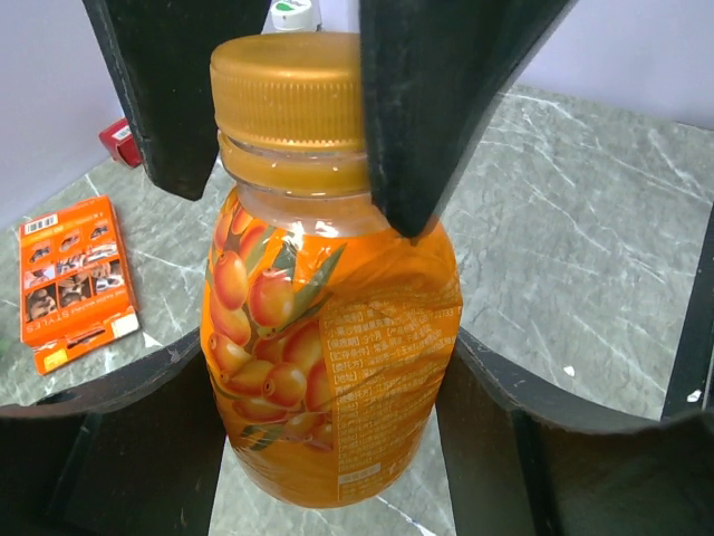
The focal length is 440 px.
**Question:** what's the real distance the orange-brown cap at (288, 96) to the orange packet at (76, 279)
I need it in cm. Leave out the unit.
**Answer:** 46.6

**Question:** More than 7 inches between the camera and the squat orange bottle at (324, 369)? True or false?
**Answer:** False.

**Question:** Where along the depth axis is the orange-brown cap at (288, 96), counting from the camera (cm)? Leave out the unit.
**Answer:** 6.6

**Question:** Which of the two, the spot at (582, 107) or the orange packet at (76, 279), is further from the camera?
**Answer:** spot at (582, 107)

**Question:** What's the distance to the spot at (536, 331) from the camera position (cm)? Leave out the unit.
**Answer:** 39.8

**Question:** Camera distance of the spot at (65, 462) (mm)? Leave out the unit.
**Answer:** 57

